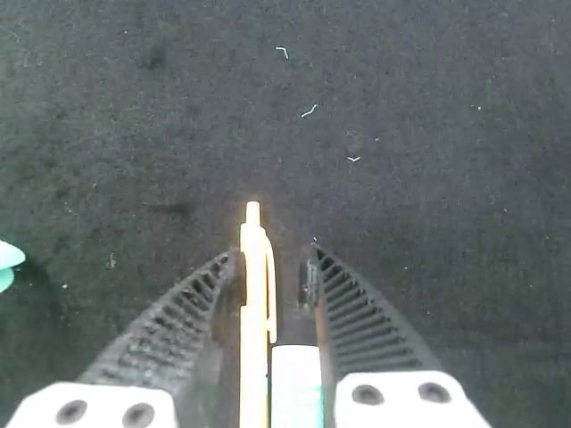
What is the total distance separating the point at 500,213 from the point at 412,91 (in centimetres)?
6.9

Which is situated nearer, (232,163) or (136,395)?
(136,395)

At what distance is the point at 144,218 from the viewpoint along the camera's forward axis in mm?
185

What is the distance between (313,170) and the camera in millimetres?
187

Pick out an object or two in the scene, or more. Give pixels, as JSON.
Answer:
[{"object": "yellow pen", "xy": [254, 277]}]

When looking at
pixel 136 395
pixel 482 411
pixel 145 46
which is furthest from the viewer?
pixel 145 46

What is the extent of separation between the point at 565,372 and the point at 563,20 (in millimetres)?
167

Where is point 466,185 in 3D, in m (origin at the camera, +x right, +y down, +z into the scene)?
(0.083, -0.010, 0.182)

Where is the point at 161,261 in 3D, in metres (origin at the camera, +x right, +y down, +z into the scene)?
(-0.053, 0.024, 0.179)

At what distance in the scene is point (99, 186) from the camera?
0.621 ft

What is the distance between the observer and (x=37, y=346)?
0.173m

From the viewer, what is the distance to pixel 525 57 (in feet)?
0.644

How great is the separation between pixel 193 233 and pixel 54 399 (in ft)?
0.366

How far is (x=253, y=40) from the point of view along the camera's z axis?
20.5 centimetres

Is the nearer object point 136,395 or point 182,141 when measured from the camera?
point 136,395

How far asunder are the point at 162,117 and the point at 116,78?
0.109 ft

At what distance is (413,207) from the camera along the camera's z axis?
0.181 metres

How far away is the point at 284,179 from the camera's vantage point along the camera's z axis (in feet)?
0.611
